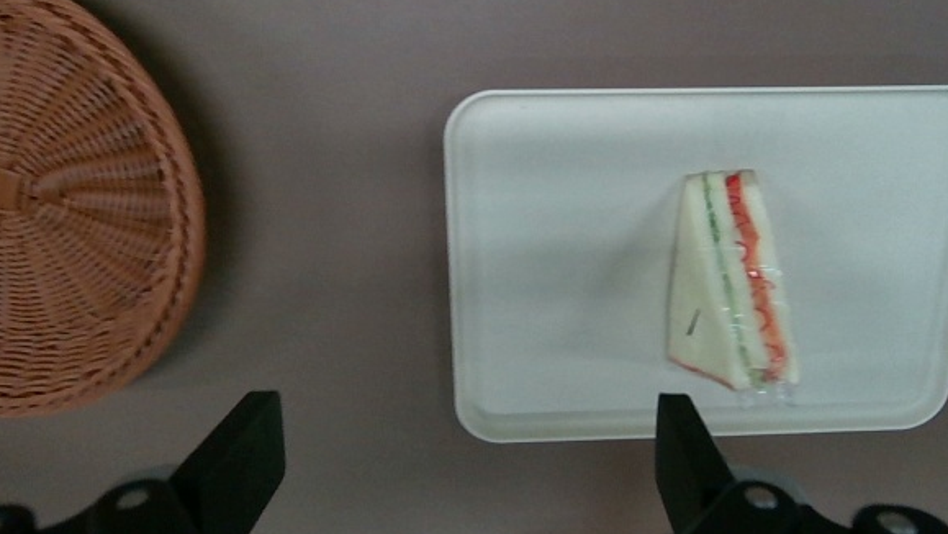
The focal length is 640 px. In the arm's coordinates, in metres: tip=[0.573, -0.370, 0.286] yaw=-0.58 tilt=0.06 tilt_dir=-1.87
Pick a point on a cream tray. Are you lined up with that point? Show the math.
Cream tray: at (550, 271)
Going straight down, the gripper lands at: (494, 181)
Error right in the image ~ 0.039 m
Error up in the image ~ -0.067 m
Image right, in the arm's axes = (cos(yaw), sin(yaw)) = (cos(-0.58), sin(-0.58)) = (0.836, -0.548)
Image up, in the arm's axes = (-sin(yaw), cos(yaw)) = (0.548, 0.836)
Move = error right * image right + error up * image up = 0.039 * (0.836, -0.548) + (-0.067) * (0.548, 0.836) = (-0.004, -0.077) m
New position = tip + move = (0.573, -0.370) + (-0.004, -0.077) = (0.569, -0.447) m
Length of the move = sqrt((-0.004)**2 + (-0.077)**2) = 0.077 m
Lined up (within 0.02 m)? 0.077 >= 0.02, so no
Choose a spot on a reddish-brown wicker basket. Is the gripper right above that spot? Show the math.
Reddish-brown wicker basket: at (76, 238)
Going straight down, the gripper lands at: (494, 181)
Error right in the image ~ -0.286 m
Error up in the image ~ -0.033 m
Image right, in the arm's axes = (cos(yaw), sin(yaw)) = (cos(-0.58), sin(-0.58)) = (0.836, -0.548)
Image up, in the arm's axes = (-sin(yaw), cos(yaw)) = (0.548, 0.836)
Move = error right * image right + error up * image up = -0.286 * (0.836, -0.548) + (-0.033) * (0.548, 0.836) = (-0.257, 0.129) m
New position = tip + move = (0.573, -0.370) + (-0.257, 0.129) = (0.316, -0.241) m
Length of the move = sqrt((-0.257)**2 + 0.129**2) = 0.288 m
Lined up (within 0.02 m)? 0.288 >= 0.02, so no
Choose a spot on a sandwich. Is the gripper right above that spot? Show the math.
Sandwich: at (734, 280)
Going straight down, the gripper lands at: (494, 181)
Error right in the image ~ 0.149 m
Error up in the image ~ -0.052 m
Image right, in the arm's axes = (cos(yaw), sin(yaw)) = (cos(-0.58), sin(-0.58)) = (0.836, -0.548)
Image up, in the arm's axes = (-sin(yaw), cos(yaw)) = (0.548, 0.836)
Move = error right * image right + error up * image up = 0.149 * (0.836, -0.548) + (-0.052) * (0.548, 0.836) = (0.096, -0.125) m
New position = tip + move = (0.573, -0.370) + (0.096, -0.125) = (0.669, -0.495) m
Length of the move = sqrt(0.096**2 + (-0.125)**2) = 0.158 m
Lined up (within 0.02 m)? 0.158 >= 0.02, so no
